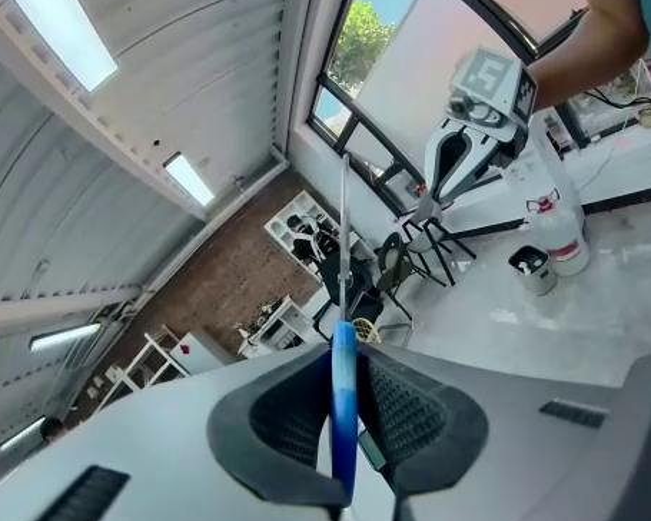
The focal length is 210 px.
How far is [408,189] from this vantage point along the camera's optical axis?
3995 millimetres

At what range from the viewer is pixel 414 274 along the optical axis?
3.43 meters

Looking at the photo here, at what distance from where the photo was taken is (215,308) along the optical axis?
4966mm

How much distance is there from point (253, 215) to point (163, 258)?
2417 millimetres

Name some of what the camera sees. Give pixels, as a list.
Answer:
- blue handle (344, 398)
- thin metal blades (344, 219)

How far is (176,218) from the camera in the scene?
385.7 cm

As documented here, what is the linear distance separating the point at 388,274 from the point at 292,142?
368.7 cm

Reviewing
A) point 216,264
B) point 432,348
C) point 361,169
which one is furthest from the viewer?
point 216,264

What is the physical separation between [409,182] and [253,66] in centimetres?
327.4

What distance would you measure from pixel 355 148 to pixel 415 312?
3.20m

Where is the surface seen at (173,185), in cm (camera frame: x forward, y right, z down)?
(294.5, -242.4, -113.2)

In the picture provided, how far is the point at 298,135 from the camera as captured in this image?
407.2cm

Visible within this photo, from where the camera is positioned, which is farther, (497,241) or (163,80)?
(497,241)

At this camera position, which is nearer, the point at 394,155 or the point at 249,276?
the point at 394,155

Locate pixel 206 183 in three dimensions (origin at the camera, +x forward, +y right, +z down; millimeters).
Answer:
(3854, -2372, -1466)

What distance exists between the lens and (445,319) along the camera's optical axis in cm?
213.3

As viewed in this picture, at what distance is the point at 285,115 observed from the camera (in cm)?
352.1

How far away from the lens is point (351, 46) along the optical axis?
2.08m
